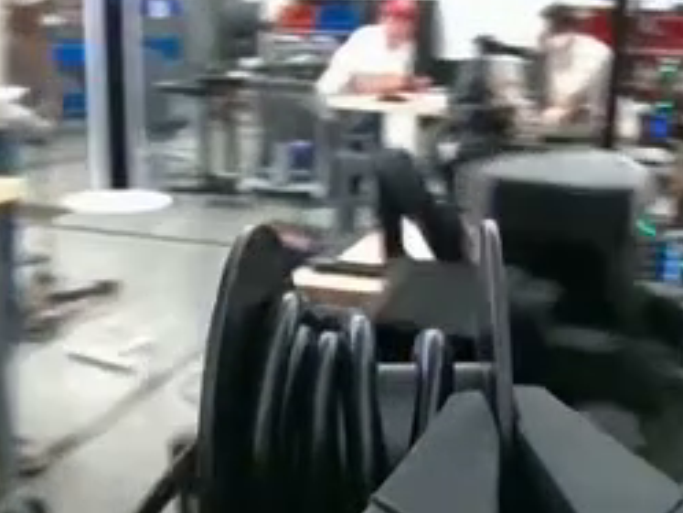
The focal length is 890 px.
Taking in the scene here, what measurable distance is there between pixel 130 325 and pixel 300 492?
13.370 ft

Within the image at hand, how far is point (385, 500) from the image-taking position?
7.4 centimetres

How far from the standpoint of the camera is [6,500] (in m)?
2.536

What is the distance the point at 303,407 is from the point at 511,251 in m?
0.174

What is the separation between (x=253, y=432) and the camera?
0.121m

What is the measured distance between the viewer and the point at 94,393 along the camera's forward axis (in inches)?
133.63

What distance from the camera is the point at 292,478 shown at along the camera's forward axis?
4.75 inches

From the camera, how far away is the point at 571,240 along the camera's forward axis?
28.0 cm

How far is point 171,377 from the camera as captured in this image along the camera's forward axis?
11.637 ft

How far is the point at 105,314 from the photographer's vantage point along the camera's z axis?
4.229 meters

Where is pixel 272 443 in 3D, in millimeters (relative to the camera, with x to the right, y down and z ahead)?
(-9, 25, 120)

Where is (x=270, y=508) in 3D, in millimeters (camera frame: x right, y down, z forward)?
(-9, 34, 119)

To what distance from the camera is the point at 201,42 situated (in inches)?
219.80

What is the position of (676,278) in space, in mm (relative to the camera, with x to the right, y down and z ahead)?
(986, 64, 2537)
